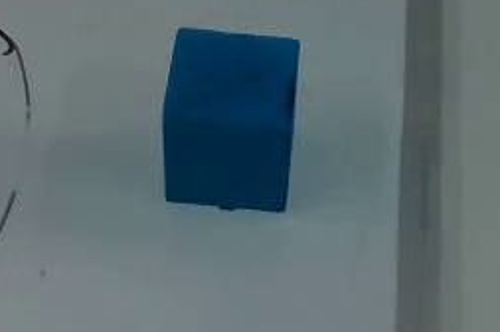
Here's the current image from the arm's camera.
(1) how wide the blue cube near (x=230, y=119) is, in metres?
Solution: To fit around the blue cube near (x=230, y=119), the fingers should spread 0.049 m.
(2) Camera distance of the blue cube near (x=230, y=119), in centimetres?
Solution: From the lens, the blue cube near (x=230, y=119) is about 44.2 cm away.
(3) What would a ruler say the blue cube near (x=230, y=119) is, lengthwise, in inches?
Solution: The span of the blue cube near (x=230, y=119) along its longest direction is 2.7 in.
